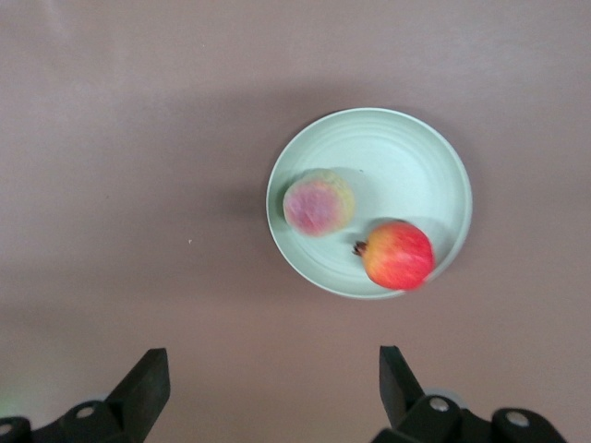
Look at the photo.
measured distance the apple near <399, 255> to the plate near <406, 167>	10.1cm
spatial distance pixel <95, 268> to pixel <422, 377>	50.6cm
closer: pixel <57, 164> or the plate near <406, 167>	The plate near <406, 167>
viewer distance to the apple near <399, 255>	36.8cm
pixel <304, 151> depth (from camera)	40.8cm
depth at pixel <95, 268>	54.2cm
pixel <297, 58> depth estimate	38.0cm
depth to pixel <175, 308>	53.9cm
